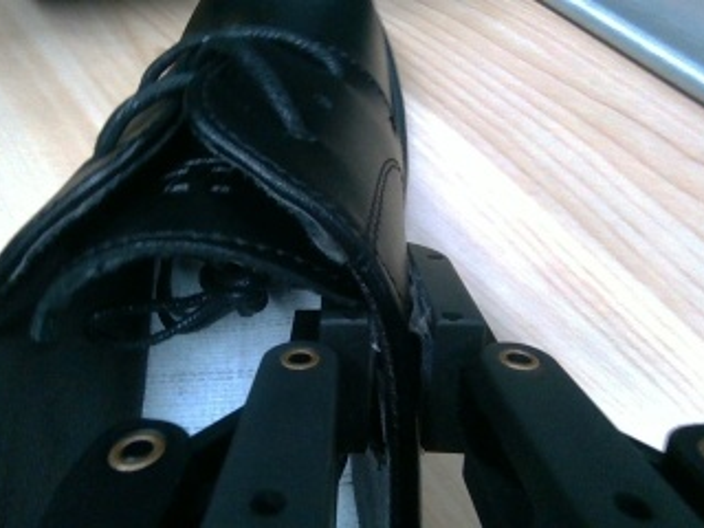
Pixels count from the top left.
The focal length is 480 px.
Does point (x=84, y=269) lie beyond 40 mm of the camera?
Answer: Yes
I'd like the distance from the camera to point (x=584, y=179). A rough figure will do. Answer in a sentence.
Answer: Its depth is about 189 mm.
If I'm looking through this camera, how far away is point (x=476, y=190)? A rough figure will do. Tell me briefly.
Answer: 189 mm.
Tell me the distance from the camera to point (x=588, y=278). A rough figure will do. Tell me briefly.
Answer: 172 mm or so.
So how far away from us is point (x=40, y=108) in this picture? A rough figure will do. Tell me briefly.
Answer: Maybe 214 mm.
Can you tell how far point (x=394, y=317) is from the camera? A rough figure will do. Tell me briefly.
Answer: 82 mm, roughly.
